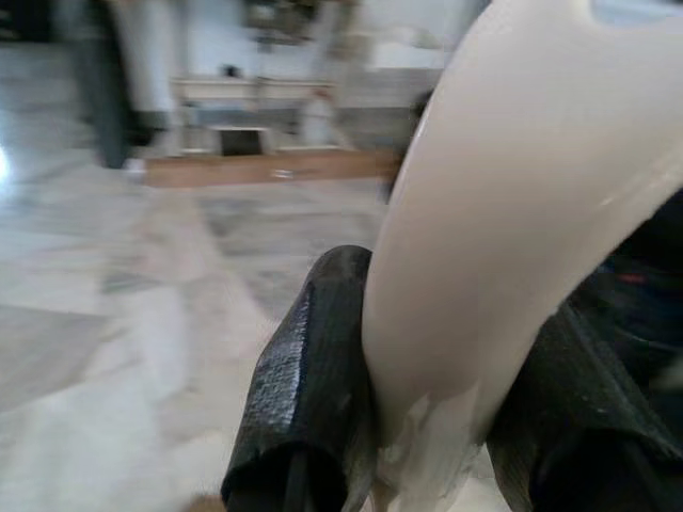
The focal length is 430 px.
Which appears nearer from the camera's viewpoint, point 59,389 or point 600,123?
point 600,123

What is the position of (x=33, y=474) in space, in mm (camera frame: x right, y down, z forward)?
(-558, 406, 782)

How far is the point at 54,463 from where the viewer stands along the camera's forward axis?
0.792 meters

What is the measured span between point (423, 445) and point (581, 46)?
6.3cm

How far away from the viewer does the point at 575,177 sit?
67 millimetres

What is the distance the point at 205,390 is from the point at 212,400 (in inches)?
1.14

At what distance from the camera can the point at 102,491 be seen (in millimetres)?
772

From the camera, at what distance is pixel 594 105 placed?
6.2 cm

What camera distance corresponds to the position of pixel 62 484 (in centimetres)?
77.5

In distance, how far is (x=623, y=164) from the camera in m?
0.066

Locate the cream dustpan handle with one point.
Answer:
[501, 204]

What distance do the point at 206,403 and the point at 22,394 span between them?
364mm

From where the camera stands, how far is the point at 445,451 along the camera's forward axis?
6.9cm

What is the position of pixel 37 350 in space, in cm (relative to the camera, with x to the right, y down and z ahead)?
(-66.5, 22.0, 94.1)

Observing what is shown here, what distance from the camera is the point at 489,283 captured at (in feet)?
0.255

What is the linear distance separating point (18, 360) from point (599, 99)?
3.779ft

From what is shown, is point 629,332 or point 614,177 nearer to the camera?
point 614,177
